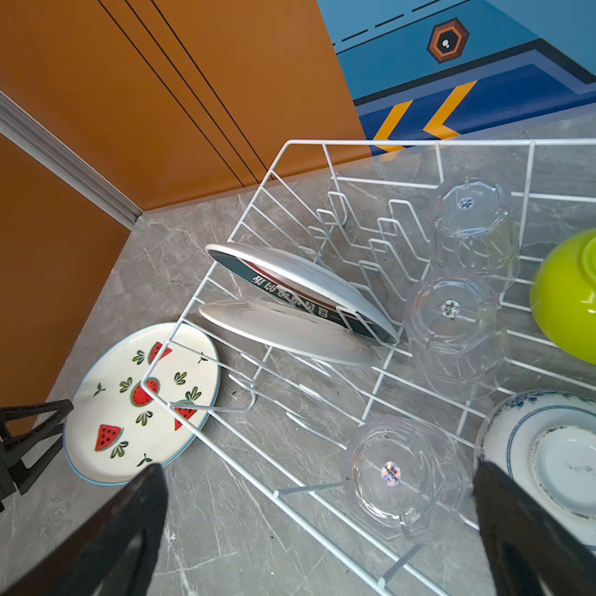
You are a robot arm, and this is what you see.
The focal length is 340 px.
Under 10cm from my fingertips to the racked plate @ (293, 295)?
nope
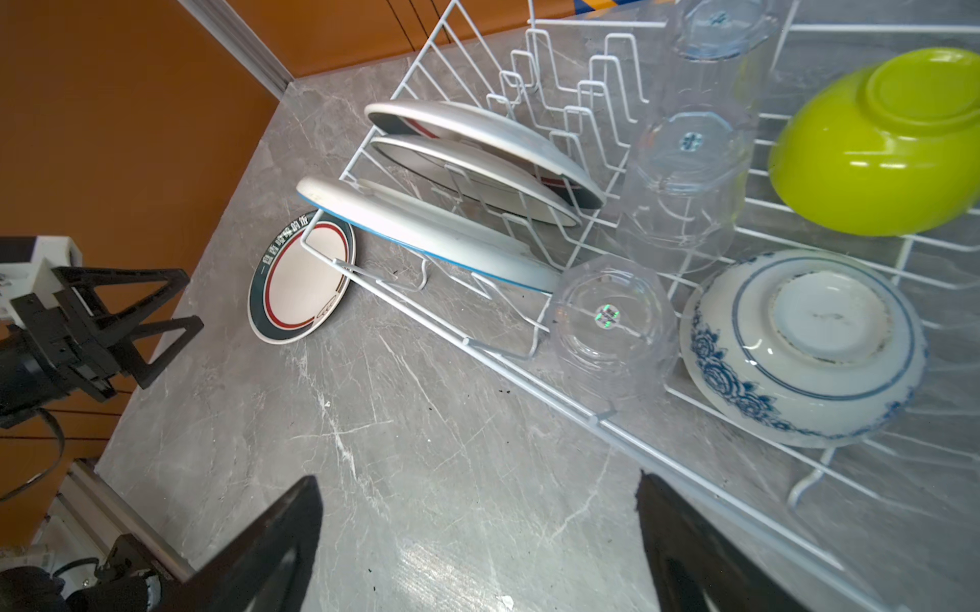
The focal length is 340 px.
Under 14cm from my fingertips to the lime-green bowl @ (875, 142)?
nope
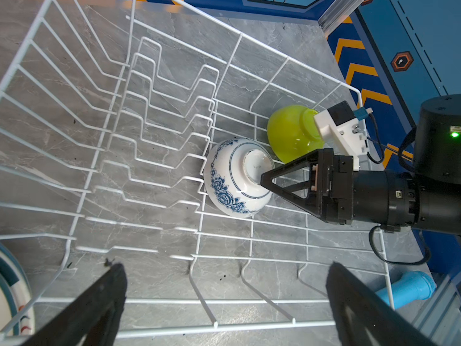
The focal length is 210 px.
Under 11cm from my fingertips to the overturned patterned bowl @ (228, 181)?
nope
